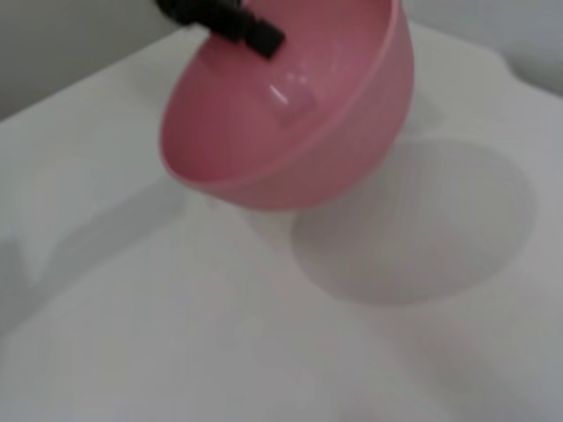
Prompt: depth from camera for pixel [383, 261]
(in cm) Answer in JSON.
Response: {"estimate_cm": 34.3}

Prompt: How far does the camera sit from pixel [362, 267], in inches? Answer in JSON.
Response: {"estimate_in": 13.5}

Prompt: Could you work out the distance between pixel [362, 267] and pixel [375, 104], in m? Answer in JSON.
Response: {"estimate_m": 0.130}

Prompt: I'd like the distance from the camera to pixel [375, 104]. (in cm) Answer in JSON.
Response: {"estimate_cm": 24.7}

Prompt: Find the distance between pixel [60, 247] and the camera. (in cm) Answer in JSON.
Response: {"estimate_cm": 44.8}

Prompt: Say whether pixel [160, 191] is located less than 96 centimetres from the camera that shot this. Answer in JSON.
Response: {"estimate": true}

